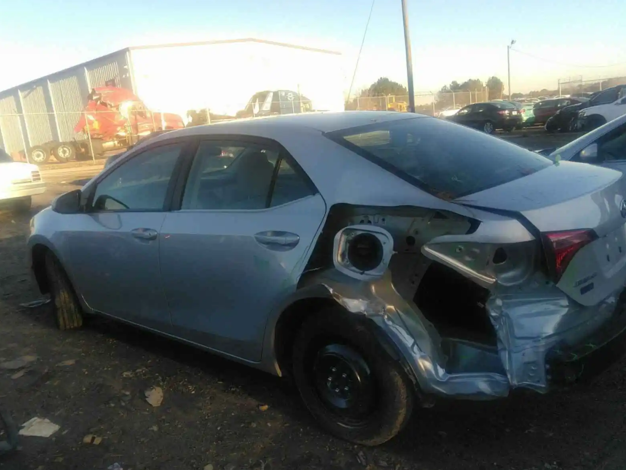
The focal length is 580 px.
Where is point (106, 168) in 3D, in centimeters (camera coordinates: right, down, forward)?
(-157, -50, 437)

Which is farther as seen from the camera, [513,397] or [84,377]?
[84,377]

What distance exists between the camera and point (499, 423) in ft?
10.1

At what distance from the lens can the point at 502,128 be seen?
24847mm

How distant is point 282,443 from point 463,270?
138cm

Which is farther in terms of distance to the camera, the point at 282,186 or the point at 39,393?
the point at 39,393

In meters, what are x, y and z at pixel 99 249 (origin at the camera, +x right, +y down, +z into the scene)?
(-1.52, 0.10, 4.08)

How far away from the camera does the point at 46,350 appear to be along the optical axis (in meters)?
4.54

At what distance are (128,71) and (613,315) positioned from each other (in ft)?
114

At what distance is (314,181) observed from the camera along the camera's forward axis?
118 inches

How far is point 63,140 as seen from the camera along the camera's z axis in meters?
30.5

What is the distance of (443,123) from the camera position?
12.6ft

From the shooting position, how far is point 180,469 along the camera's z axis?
2.87 m

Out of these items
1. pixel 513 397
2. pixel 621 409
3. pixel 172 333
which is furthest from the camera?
pixel 172 333

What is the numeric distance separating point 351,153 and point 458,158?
61 cm

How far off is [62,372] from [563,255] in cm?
344

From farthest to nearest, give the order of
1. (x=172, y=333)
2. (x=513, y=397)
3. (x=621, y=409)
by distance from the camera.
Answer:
(x=172, y=333), (x=621, y=409), (x=513, y=397)

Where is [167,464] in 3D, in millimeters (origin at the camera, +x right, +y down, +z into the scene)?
(-746, 1173, 2920)

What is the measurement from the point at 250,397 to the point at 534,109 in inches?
992

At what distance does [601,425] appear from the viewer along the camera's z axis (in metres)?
2.97

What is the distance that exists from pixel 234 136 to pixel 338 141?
709mm

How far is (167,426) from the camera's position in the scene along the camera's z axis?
3293 mm

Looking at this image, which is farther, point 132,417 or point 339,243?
point 132,417
